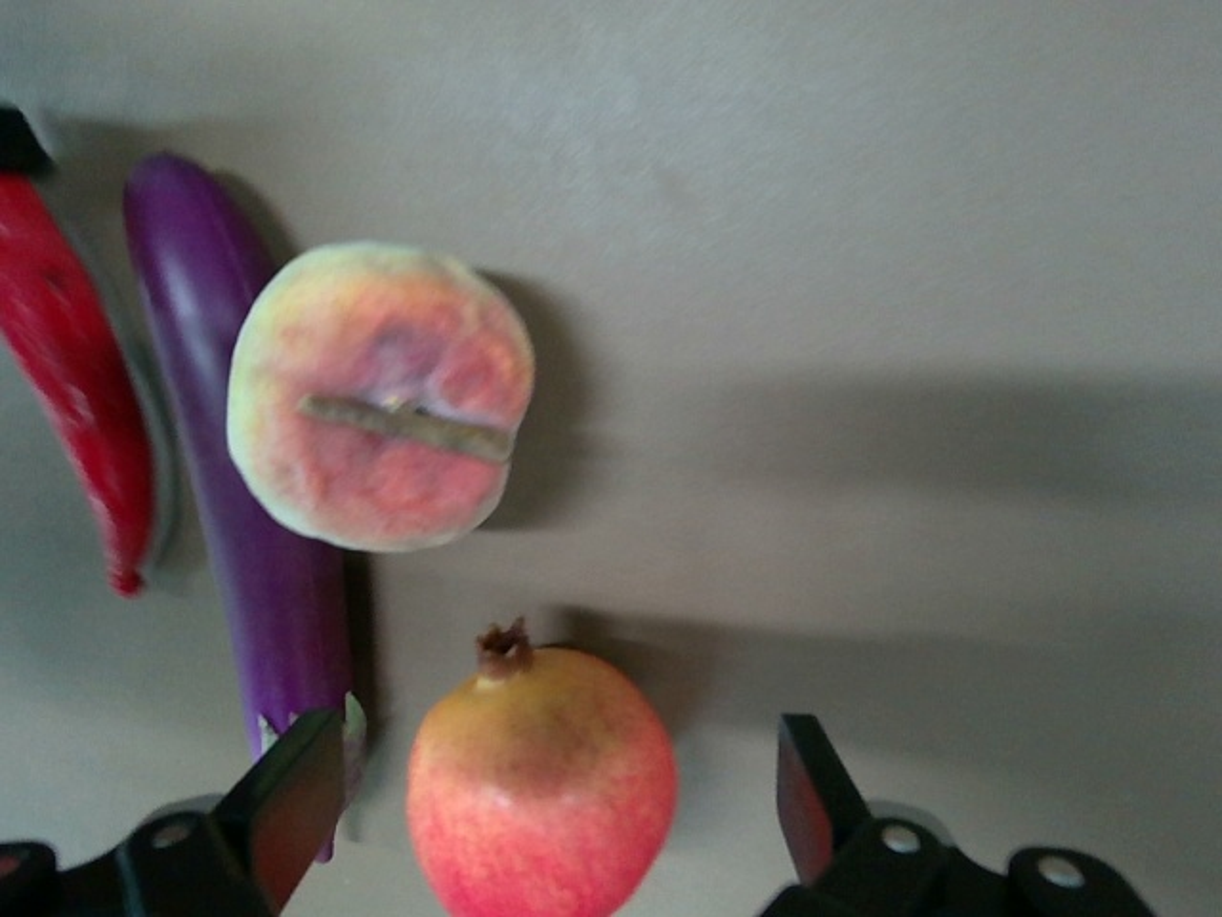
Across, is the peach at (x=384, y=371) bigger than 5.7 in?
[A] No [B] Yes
[A] No
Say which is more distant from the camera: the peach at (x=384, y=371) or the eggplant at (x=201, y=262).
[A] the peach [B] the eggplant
[B] the eggplant
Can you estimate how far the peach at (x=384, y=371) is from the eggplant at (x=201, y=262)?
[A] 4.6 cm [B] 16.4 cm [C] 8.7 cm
[C] 8.7 cm
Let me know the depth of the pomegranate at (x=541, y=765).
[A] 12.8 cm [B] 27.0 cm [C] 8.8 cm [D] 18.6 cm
[D] 18.6 cm
